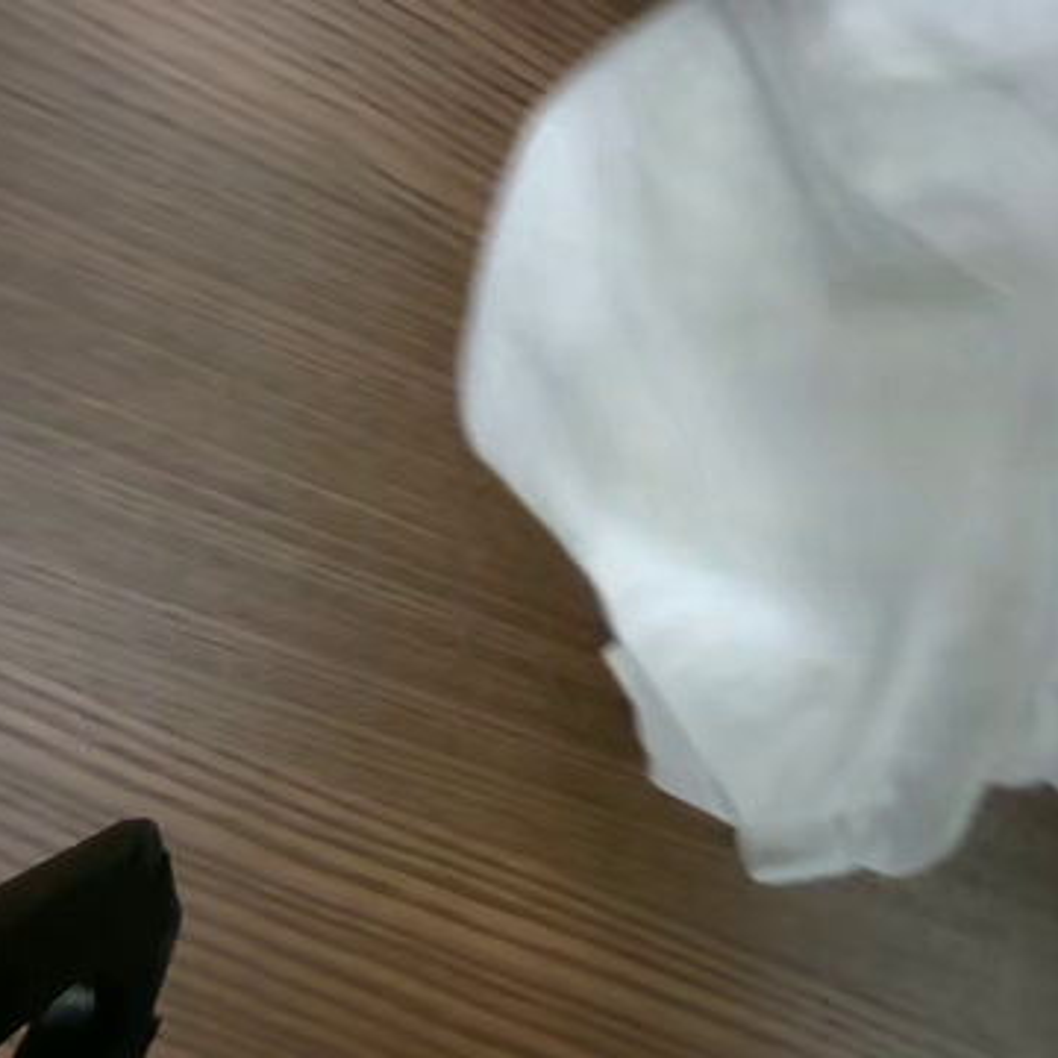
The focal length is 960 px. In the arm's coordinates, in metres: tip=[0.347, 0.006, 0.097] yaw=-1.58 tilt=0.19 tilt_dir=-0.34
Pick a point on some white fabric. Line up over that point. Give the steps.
White fabric: pixel (1009, 527)
Where the gripper would land: (606, 554)
Error right in the picture ≈ 0.087 m
Error up in the picture ≈ 0.004 m
Picture right, in the arm's axes = (cos(yaw), sin(yaw)) = (cos(-1.58), sin(-1.58)) = (-0.009, -1.000)
Picture up, in the arm's axes = (-sin(yaw), cos(yaw)) = (1.000, -0.009)
Move = error right × picture right + error up × picture up = 0.087 × (-0.009, -1.000) + 0.004 × (1.000, -0.009) = (0.003, -0.087) m
New position = tip + move = (0.347, 0.006) + (0.003, -0.087) = (0.350, -0.081) m
Length of the move = √(0.003² + (-0.087)²) = 0.087 m
Lined up to begin with (within 0.02 m)? 0.087 ≥ 0.02, so no
